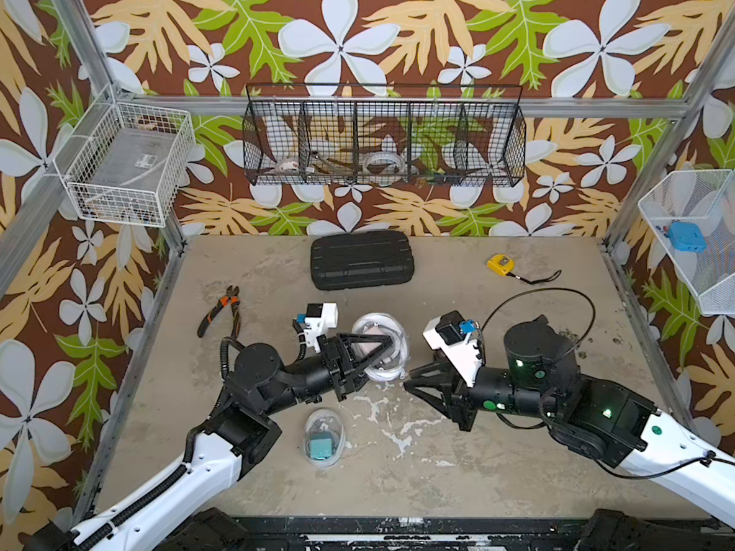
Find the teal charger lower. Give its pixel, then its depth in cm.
(321, 449), 85.2 cm
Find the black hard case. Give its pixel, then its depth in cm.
(340, 260), 111.7 cm
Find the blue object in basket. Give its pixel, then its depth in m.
(689, 237), 0.872 m
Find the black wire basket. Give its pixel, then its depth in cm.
(319, 134), 100.0 cm
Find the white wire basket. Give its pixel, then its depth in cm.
(124, 163), 86.7 cm
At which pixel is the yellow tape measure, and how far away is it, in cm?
(501, 264), 116.0 cm
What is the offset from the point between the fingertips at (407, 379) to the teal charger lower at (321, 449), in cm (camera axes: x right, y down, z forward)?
-14.6, 17.3, 20.0
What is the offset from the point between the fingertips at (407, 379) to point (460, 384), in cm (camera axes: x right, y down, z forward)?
5.9, -1.2, -8.8
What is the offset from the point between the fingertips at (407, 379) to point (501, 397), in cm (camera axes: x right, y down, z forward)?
10.9, 0.3, -9.4
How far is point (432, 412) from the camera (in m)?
0.928
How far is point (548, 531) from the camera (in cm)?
80.6
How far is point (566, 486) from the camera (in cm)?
84.0
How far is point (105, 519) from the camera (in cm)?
45.0
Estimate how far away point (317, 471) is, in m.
0.853
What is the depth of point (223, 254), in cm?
122.2
